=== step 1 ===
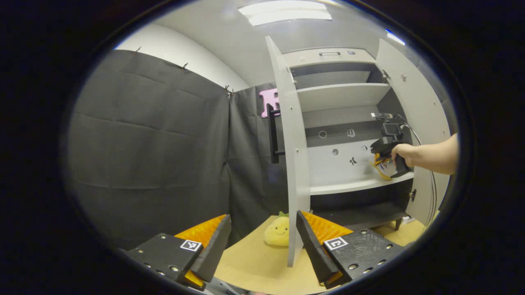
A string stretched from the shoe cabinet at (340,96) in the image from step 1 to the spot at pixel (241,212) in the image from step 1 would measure 111 cm.
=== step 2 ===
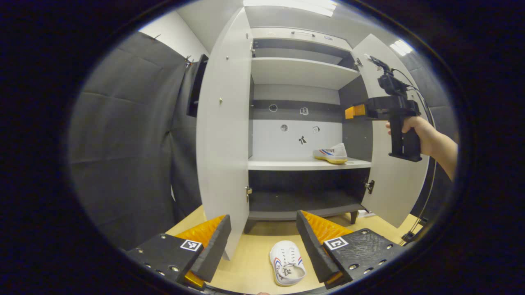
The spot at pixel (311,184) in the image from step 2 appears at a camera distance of 66 cm.
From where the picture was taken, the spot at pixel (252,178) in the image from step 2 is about 66 cm away.
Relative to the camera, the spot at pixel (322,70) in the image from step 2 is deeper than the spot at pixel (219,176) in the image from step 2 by 25 cm.
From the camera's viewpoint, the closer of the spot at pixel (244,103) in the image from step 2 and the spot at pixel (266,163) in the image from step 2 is the spot at pixel (244,103) in the image from step 2.
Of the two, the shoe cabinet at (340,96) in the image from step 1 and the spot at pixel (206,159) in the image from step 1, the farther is the spot at pixel (206,159) in the image from step 1.
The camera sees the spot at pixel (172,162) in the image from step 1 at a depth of 78 cm.
